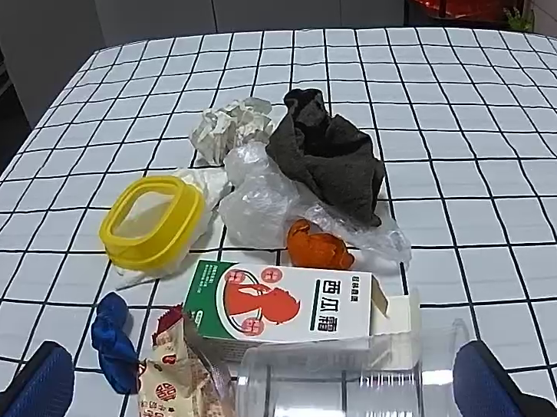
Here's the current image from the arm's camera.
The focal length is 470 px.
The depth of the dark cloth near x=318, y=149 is 29.9 centimetres.
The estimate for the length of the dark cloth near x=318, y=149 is 7.7 centimetres.
